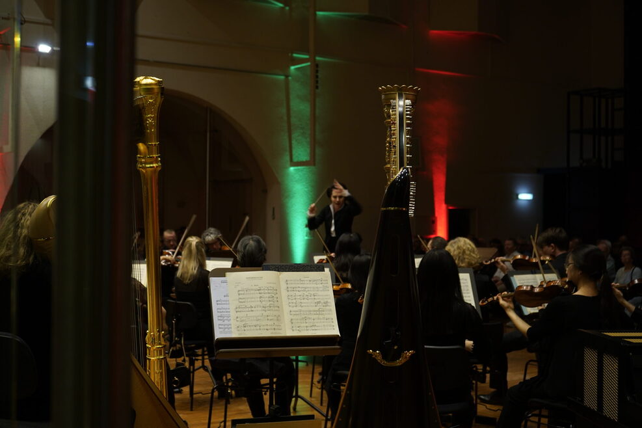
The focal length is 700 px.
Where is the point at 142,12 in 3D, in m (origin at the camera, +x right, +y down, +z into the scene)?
(-2.08, -2.35, 8.16)

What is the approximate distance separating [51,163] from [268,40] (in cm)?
889

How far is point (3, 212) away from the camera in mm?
727

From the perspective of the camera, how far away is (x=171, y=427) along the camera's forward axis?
208 cm

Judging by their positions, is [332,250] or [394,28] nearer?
[332,250]

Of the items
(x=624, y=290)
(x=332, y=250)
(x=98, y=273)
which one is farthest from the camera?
(x=332, y=250)

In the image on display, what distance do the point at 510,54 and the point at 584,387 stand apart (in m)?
9.78

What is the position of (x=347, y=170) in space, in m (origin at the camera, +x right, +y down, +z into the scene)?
(0.38, -0.63, 10.08)

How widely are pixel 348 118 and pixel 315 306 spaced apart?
270 inches

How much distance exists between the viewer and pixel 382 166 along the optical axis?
34.0ft

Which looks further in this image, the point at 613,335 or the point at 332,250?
the point at 332,250

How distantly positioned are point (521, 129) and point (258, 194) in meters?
5.14

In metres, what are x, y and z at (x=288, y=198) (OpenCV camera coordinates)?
(-0.44, -0.21, 9.49)

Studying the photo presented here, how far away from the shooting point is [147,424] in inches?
81.1

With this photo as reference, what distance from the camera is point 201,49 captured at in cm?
865

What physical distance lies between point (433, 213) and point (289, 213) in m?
2.78

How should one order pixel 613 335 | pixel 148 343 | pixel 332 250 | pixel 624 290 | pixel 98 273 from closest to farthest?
pixel 98 273, pixel 148 343, pixel 613 335, pixel 624 290, pixel 332 250

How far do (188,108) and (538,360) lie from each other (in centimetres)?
674

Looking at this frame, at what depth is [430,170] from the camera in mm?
11164

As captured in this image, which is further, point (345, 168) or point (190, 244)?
point (345, 168)

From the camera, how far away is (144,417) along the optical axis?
2.05 meters

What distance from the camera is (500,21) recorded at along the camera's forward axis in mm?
11602

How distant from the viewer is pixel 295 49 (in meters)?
9.42
